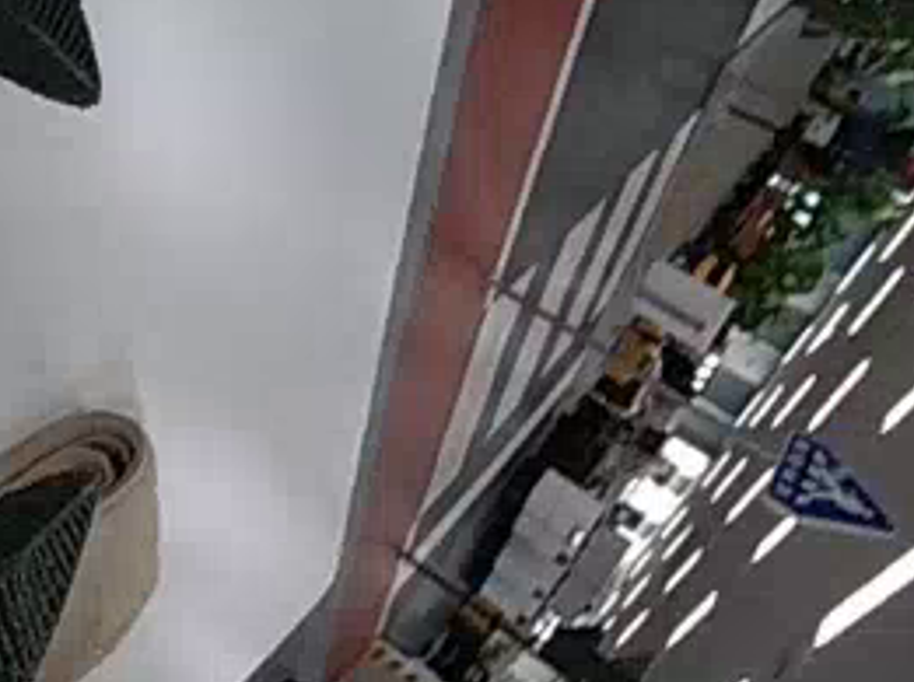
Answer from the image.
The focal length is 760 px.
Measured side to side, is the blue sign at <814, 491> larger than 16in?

no

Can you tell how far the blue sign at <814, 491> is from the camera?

2.813m

